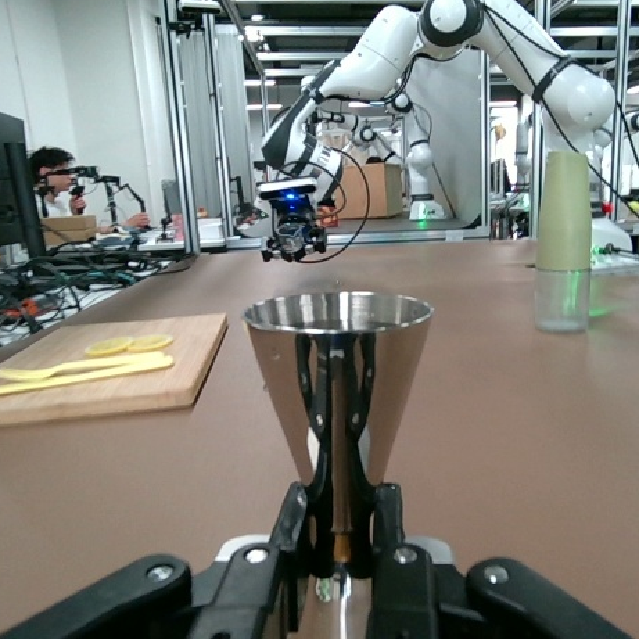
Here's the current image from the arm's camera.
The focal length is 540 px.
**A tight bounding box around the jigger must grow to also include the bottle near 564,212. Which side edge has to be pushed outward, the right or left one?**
Right.

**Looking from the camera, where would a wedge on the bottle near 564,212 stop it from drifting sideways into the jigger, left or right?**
Left.

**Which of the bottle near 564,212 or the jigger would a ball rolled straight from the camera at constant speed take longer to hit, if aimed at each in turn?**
The bottle.

